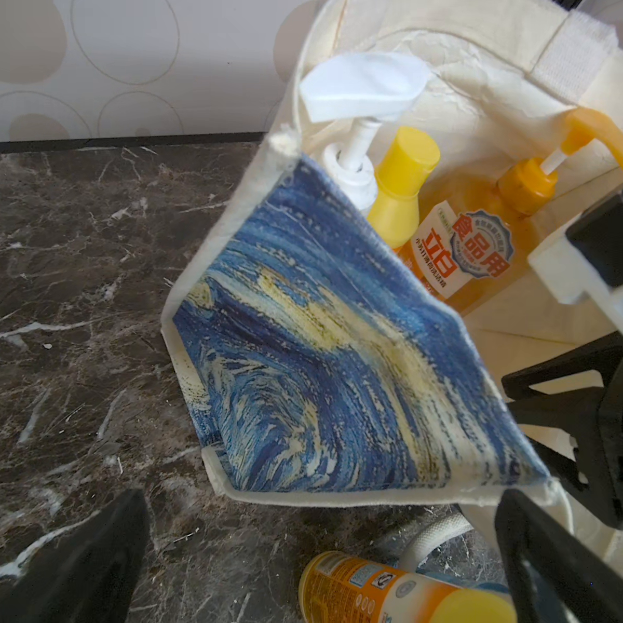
How far must the fingertips go to be at the yellow dish soap bottle seen at (410, 161) (cm)? Round it. Number only. 16
what's the in-plane offset to the big yellow bottle seen at (472, 243) from the tool tip's line
(Unit: cm) Round it. Number only. Use signs: + is left and up. [-11, 1]
By how much should the gripper move forward to bring its tips level with the big yellow bottle seen at (472, 243) (cm)? Round it. Number only. 19
